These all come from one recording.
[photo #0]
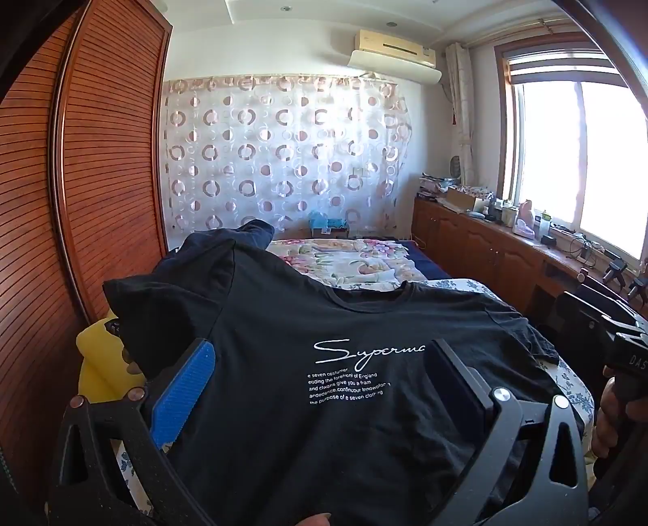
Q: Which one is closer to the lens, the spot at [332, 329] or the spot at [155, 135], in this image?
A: the spot at [332, 329]
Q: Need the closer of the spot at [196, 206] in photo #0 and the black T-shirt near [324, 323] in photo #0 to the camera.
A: the black T-shirt near [324, 323] in photo #0
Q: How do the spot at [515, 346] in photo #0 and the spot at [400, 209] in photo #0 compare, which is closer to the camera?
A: the spot at [515, 346] in photo #0
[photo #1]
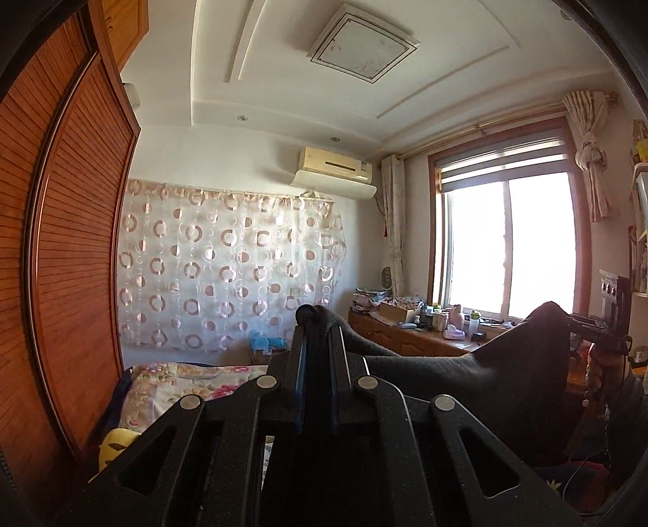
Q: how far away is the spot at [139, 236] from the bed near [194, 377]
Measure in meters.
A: 1.23 m
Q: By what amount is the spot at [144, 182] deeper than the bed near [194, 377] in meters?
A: 0.46 m
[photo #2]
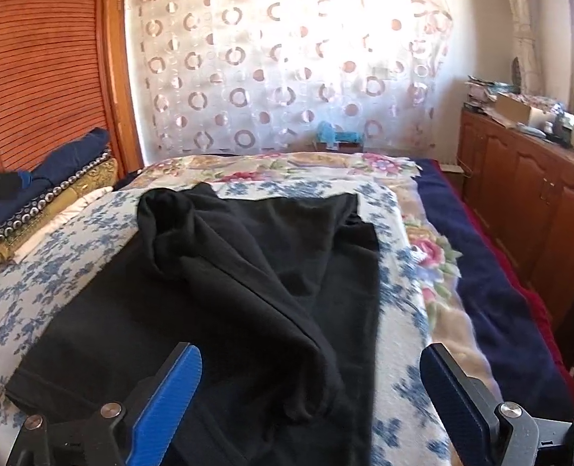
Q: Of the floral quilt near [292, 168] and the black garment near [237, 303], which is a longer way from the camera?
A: the floral quilt
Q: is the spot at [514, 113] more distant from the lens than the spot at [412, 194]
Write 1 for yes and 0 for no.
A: 1
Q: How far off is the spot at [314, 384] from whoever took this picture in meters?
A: 0.16 m
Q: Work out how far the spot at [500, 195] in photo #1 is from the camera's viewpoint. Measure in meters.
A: 1.50 m
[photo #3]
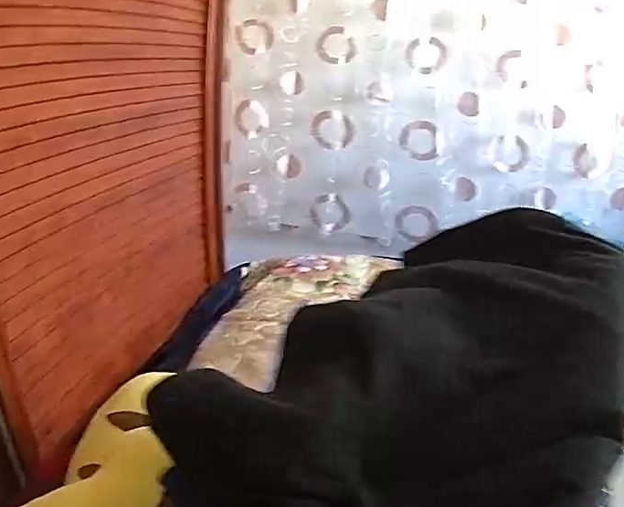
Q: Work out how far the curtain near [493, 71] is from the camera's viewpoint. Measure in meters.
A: 1.74 m
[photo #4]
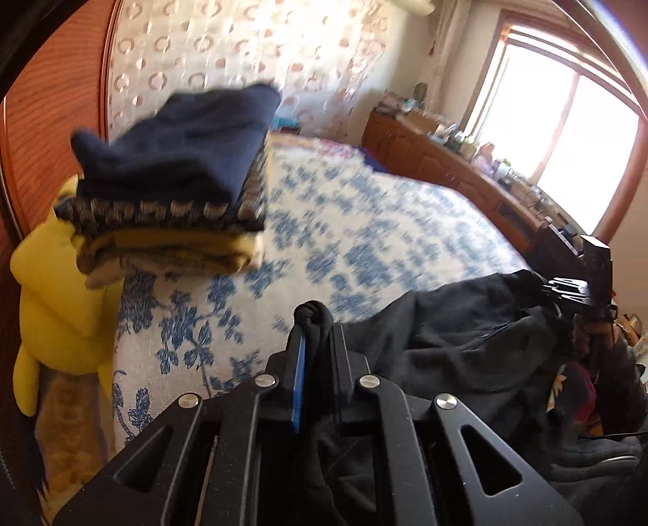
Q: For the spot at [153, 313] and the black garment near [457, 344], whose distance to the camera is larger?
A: the black garment near [457, 344]
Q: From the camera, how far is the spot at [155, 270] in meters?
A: 0.17 m
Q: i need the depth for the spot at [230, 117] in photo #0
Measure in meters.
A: 1.58 m
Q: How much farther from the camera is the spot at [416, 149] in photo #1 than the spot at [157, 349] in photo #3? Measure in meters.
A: 1.14 m
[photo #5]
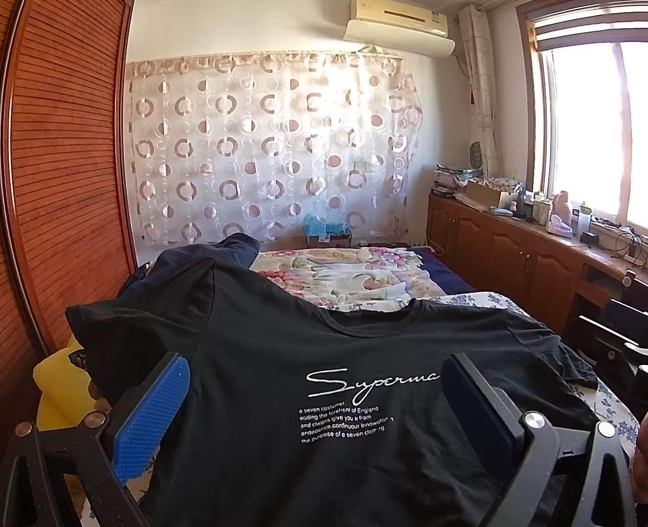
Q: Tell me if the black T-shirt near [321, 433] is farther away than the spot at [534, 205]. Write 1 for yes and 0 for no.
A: 0
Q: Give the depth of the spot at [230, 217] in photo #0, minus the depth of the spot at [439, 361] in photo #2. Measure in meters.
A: 1.83 m
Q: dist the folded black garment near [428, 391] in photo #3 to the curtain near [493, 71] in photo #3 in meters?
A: 1.76 m
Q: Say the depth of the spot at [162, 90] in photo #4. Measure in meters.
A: 1.13 m
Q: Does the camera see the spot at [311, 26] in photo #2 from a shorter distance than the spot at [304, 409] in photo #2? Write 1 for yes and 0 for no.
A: 0
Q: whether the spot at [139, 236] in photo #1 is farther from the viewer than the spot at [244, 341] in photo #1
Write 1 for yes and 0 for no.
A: 0
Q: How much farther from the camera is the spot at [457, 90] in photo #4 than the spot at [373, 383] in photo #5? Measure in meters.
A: 1.08 m
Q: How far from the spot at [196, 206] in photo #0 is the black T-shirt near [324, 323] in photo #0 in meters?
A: 1.88 m
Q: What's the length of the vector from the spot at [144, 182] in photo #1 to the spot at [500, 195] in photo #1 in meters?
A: 2.85 m
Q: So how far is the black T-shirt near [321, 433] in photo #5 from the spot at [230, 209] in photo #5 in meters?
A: 1.88 m
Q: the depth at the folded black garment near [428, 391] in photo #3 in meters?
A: 0.19 m
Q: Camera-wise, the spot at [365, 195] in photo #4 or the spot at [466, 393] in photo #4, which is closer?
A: the spot at [466, 393] in photo #4
